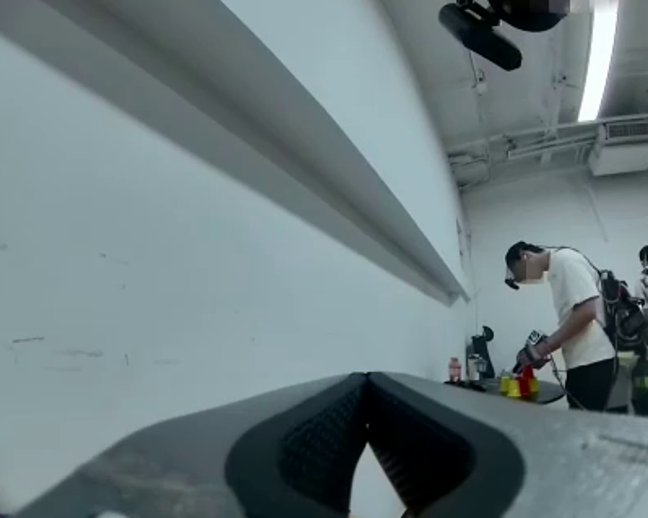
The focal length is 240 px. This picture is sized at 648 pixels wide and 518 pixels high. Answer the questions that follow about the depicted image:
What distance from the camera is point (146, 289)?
32.1 centimetres

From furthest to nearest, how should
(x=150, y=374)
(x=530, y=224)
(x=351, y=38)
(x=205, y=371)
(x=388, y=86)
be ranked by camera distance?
(x=530, y=224) → (x=388, y=86) → (x=351, y=38) → (x=205, y=371) → (x=150, y=374)

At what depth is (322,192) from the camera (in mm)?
701

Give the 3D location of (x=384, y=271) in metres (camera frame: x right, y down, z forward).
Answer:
(0.249, 0.056, 0.998)

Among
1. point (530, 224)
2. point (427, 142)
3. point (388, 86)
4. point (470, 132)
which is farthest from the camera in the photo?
point (530, 224)

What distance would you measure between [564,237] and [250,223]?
3315 mm

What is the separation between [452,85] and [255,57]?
6.760 feet

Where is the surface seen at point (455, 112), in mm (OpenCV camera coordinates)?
(1231, -1413, 1911)

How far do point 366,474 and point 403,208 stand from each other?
92.8 centimetres

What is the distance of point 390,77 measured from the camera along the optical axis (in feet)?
3.11

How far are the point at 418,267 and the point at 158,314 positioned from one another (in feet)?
4.47

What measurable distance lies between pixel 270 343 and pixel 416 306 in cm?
102.1

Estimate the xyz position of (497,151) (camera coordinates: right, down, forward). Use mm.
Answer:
(1929, -1213, 2193)

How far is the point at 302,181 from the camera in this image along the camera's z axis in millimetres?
637

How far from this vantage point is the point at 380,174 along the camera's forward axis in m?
0.66

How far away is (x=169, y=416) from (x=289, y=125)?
0.58m

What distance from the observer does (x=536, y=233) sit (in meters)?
2.29

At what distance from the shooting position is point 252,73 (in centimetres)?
38.2

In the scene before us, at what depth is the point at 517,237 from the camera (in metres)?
2.44

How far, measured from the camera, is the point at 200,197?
0.41 metres

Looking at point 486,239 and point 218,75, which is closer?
point 218,75

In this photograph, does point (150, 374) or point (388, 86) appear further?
point (388, 86)

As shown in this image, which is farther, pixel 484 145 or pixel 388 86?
pixel 484 145
